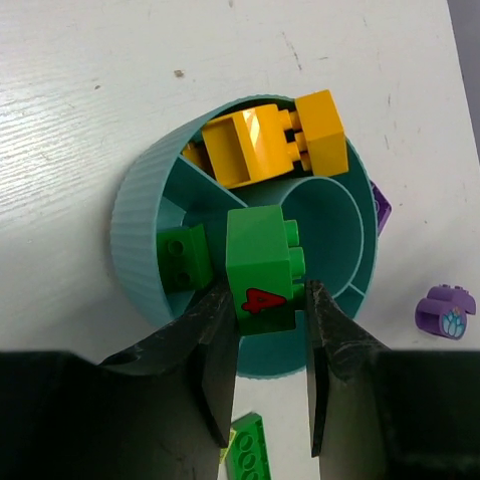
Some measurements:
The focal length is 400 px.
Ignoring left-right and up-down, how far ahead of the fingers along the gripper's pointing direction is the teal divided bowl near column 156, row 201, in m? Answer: 0.03
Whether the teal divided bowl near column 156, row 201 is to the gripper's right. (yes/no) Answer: No.
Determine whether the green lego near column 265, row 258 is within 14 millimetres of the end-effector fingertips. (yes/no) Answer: No.
